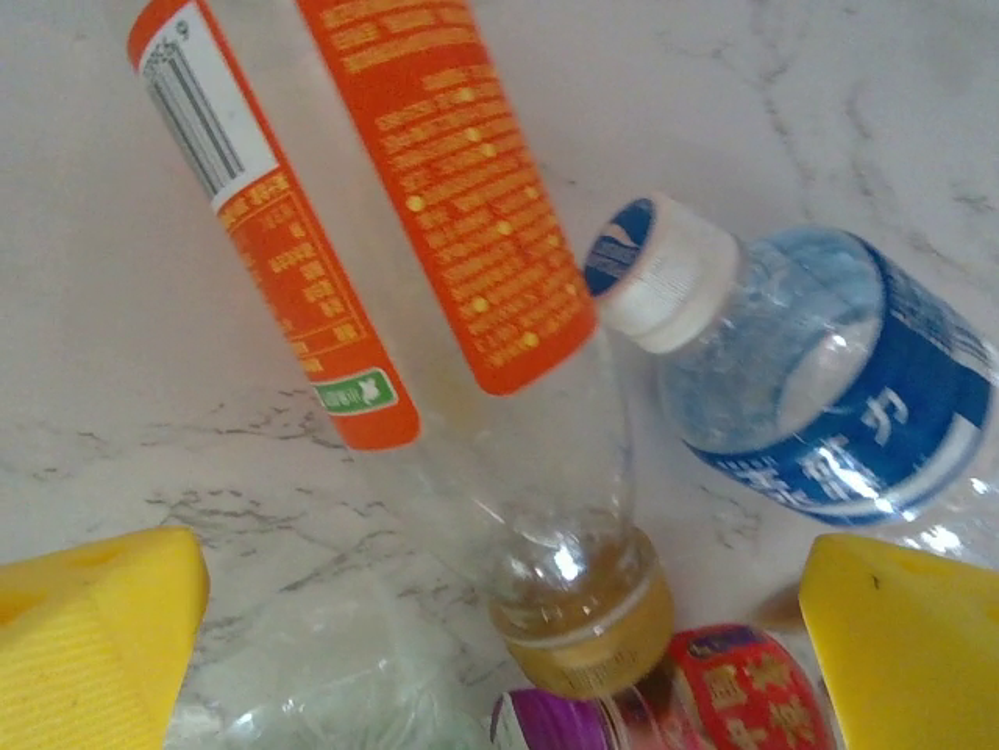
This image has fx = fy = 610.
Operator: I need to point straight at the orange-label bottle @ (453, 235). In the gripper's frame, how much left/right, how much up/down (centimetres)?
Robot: Move the gripper 0.8 centimetres to the left and 4.5 centimetres up.
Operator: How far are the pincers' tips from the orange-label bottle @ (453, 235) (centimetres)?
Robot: It's 5.1 centimetres.
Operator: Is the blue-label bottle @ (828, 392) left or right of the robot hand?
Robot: Right.
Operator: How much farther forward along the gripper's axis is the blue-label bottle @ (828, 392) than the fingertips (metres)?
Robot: The blue-label bottle @ (828, 392) is 0.038 metres ahead.
